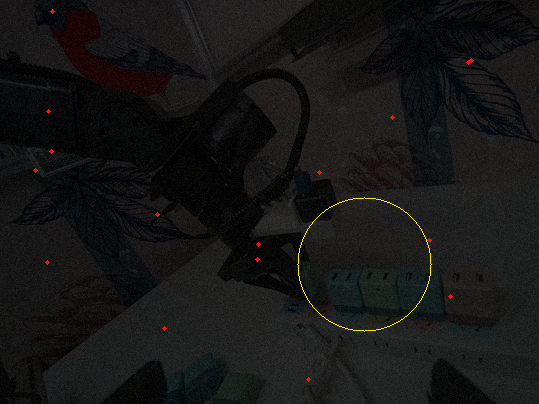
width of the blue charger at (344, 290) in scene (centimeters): 4
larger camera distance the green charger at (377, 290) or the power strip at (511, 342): green charger
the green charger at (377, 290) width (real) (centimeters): 4
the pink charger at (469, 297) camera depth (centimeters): 24
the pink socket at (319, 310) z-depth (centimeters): 35
